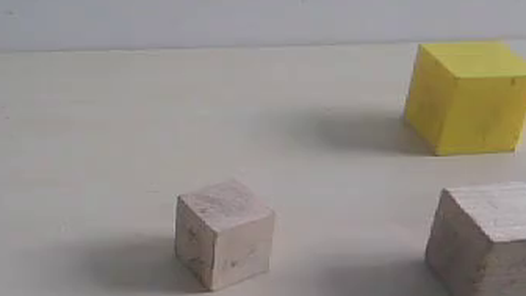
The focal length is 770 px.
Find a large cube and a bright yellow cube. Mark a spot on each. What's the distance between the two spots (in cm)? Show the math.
Large cube: pixel (500, 251), depth ≈ 38.1 cm
Bright yellow cube: pixel (471, 91), depth ≈ 51.5 cm
Difference across the image ≈ 10.3 cm
Depth difference = 51.5 − 38.1 = 13.4 cm
Straight-line distance = √(difference across the image² + depth difference²) = √(10.3² + 13.4²) = 16.9 cm
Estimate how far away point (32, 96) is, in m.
0.594
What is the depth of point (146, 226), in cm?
46.0
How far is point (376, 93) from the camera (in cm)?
62.4
